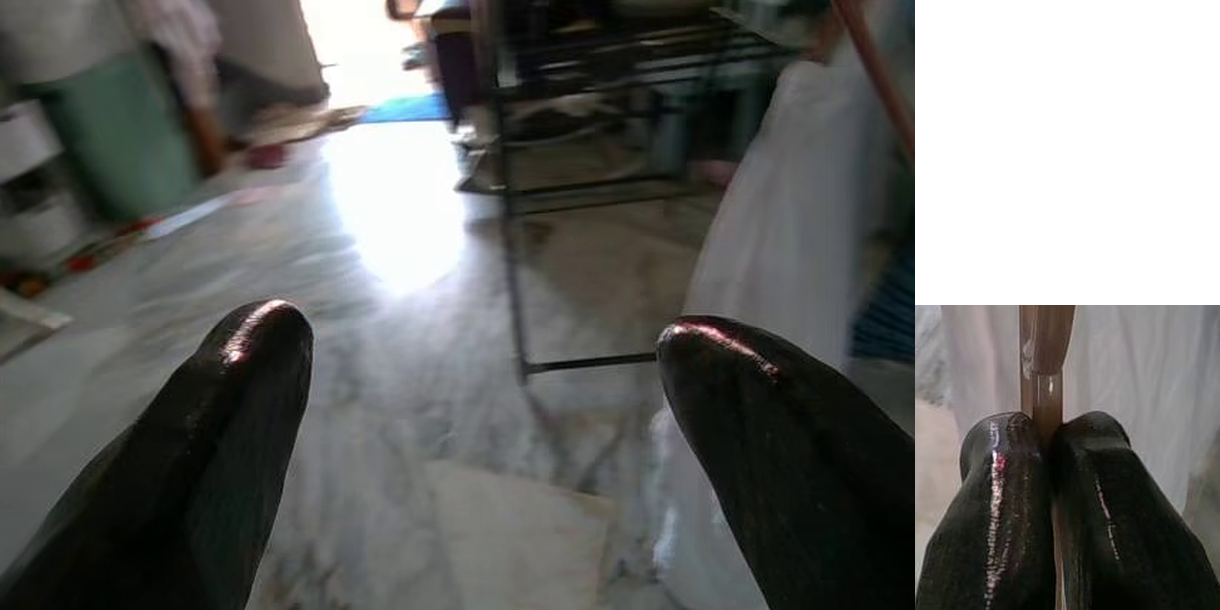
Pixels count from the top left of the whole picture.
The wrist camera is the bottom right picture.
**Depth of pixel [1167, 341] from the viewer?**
Pixel [1167, 341] lies at roughly 0.475 metres from the camera.

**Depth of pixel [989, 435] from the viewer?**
Pixel [989, 435] lies at roughly 0.085 metres from the camera.

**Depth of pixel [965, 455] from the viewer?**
Pixel [965, 455] lies at roughly 0.088 metres from the camera.

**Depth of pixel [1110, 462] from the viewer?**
Pixel [1110, 462] lies at roughly 0.078 metres from the camera.

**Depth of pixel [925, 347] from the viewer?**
Pixel [925, 347] lies at roughly 1.033 metres from the camera.

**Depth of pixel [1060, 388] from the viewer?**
Pixel [1060, 388] lies at roughly 0.098 metres from the camera.

